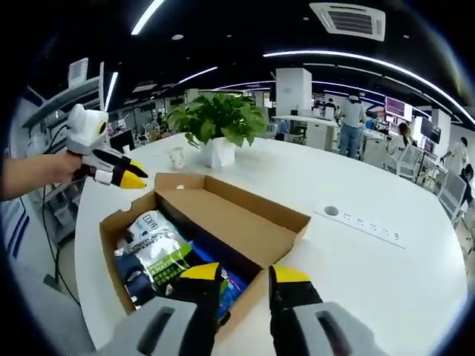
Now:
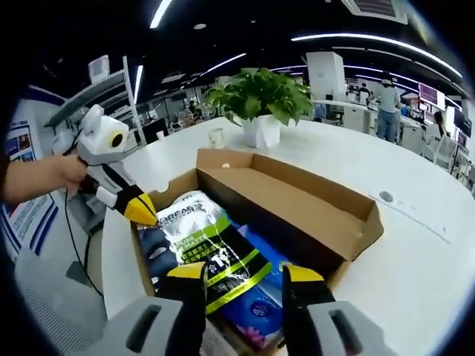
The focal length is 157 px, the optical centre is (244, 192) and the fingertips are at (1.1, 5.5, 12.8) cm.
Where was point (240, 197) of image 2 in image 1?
[187, 218]
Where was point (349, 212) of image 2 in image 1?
[286, 227]
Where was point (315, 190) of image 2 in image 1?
[257, 209]
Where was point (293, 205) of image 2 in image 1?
[230, 224]
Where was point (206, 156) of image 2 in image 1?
[163, 180]
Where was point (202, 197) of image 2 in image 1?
[159, 217]
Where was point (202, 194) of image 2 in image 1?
[158, 214]
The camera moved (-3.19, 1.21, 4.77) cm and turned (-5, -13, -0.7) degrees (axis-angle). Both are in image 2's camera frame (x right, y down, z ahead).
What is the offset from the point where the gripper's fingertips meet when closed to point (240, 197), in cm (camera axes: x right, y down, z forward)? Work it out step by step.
Match in image 1: (187, 218)
Lens distortion: too large to triangulate
Depth ≈ 20.5 cm
Right of the camera = (x - centre x) * depth / focal length = (240 - 244) * 20.5 / 157 = -0.5 cm
Down from the camera = (y - centre y) * depth / focal length = (197 - 192) * 20.5 / 157 = 0.7 cm
From the fingertips = (right, down, depth) - fingertips = (-0.5, 0.7, 20.5) - (1.1, 5.5, 12.8) = (-1.6, -4.8, 7.7) cm
Between the fingers? no
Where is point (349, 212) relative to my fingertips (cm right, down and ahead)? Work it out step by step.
Match in image 1: (286, 227)
Lens distortion: too large to triangulate
Depth ≈ 22.6 cm
Right of the camera ≈ 18.3 cm
Down from the camera ≈ 3.5 cm
From the fingertips = (right, down, depth) - fingertips = (18.3, 3.5, 22.6) - (1.1, 5.5, 12.8) = (17.2, -2.0, 9.8) cm
Between the fingers? no
